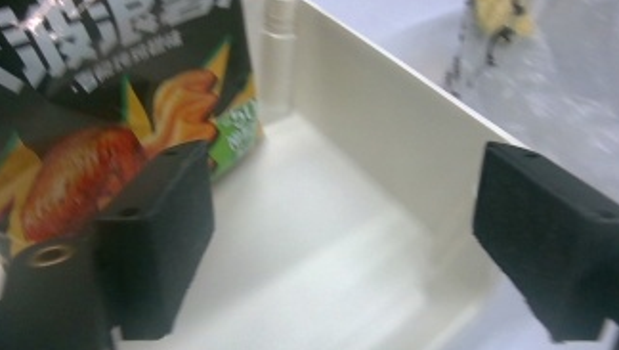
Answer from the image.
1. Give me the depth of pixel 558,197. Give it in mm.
78 mm from the camera.
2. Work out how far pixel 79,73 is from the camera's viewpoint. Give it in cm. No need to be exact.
15 cm or so.
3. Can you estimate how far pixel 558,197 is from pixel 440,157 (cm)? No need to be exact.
It's about 14 cm.
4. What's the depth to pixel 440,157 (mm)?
Looks like 214 mm.
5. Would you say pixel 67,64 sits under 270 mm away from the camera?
yes
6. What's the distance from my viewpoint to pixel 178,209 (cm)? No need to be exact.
About 9 cm.
